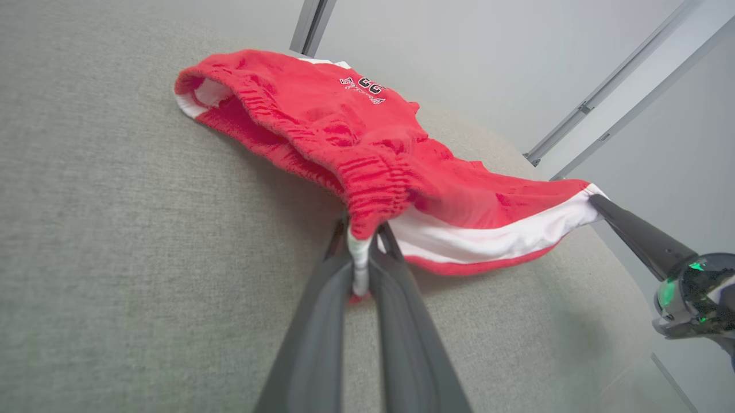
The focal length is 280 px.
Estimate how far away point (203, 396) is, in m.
0.108
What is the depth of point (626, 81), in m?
0.973
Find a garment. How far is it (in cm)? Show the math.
Location: (498, 222)
Endpoints: (174, 92), (522, 262)
Apparent span = sqrt((522 - 174)**2 + (262 - 92)**2) = 387 px
Actual span ~ 27.3 cm
Distance from the camera = focal length * actual span / apparent span = 280 * 27.3 / 387 = 19.8 cm
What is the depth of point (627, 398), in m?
0.221
